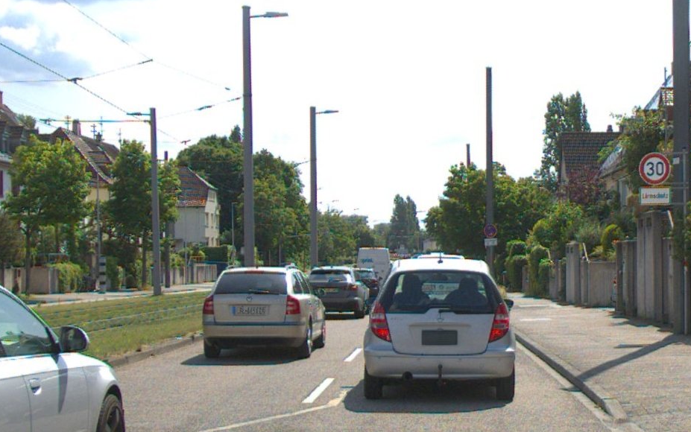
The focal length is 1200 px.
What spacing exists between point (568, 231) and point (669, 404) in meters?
40.5

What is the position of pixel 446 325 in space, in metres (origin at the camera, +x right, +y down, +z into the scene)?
(1.10, 1.14, 13.04)

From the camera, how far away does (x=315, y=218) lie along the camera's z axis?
60018mm

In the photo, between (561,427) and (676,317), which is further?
(676,317)

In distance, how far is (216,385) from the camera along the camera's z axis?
1524cm

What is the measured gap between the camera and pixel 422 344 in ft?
42.8

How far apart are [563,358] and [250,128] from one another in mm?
20218

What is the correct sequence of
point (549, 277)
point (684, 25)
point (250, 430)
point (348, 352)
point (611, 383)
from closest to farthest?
point (250, 430)
point (611, 383)
point (348, 352)
point (684, 25)
point (549, 277)

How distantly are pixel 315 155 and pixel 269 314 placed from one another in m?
41.5

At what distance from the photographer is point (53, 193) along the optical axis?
66185 millimetres

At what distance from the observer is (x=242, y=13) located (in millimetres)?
36904

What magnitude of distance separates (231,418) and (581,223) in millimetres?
41805

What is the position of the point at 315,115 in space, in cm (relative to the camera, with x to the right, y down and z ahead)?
(-143, -475, 6016)

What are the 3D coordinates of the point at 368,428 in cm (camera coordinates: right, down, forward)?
(21, 189, 1120)

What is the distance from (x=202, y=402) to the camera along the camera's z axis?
1339 centimetres

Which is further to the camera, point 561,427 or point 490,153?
point 490,153

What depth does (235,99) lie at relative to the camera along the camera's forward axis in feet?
120

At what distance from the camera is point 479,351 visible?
13048 millimetres

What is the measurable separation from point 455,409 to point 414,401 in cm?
83

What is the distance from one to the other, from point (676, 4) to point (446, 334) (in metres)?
12.5

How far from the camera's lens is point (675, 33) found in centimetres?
2319

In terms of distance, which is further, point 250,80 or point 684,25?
point 250,80

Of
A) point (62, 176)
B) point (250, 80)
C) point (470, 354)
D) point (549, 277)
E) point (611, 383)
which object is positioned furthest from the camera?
point (62, 176)
